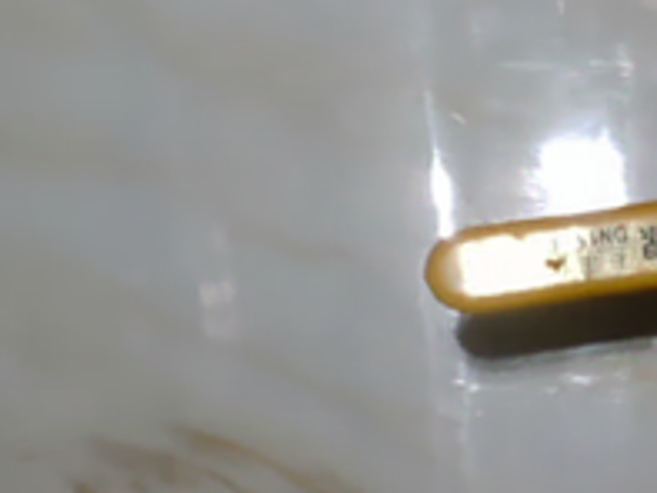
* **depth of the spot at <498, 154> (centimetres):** 35.5
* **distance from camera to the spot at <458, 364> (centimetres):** 35.0
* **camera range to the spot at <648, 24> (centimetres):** 35.3
